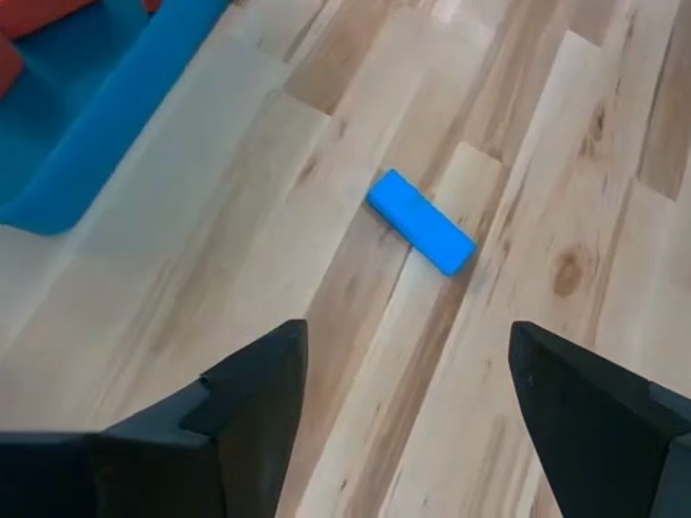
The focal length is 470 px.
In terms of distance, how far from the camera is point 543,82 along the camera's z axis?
354 millimetres

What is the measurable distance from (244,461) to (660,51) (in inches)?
18.46

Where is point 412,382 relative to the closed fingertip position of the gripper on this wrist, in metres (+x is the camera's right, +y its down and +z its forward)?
(0.025, 0.056, 0.176)

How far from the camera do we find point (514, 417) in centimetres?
28.8

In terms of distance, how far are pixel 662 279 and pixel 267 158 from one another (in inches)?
11.64

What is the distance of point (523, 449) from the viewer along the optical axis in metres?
0.284

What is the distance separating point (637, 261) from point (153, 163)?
0.339 metres

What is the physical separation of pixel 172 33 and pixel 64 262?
0.145 metres

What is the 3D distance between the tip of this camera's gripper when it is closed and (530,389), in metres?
0.027

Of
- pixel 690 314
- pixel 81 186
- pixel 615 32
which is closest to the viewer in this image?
pixel 81 186

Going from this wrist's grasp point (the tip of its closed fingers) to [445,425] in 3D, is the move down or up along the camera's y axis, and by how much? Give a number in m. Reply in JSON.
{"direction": "down", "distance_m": 0.082}

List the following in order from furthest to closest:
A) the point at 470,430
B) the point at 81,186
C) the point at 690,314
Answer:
the point at 690,314 > the point at 470,430 > the point at 81,186

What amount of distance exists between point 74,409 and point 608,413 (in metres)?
0.270

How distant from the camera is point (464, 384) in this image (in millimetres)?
288

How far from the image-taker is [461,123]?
13.16 inches

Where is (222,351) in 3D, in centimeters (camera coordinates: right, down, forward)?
(-7.1, 5.4, 27.4)

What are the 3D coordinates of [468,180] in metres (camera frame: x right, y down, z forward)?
(0.087, -0.055, 0.324)

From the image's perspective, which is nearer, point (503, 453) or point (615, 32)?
point (503, 453)

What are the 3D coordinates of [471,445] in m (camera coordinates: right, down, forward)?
(0.078, 0.115, 0.280)

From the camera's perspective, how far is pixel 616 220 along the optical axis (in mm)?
333

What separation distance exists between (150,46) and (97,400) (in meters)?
0.194

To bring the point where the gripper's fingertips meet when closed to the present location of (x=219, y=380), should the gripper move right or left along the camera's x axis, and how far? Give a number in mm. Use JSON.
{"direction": "left", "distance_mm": 37}

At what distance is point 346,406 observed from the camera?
0.276 metres

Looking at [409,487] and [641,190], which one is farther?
[641,190]

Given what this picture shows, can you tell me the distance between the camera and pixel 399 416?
10.96 inches

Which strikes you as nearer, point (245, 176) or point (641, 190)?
point (245, 176)

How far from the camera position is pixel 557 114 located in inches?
13.73
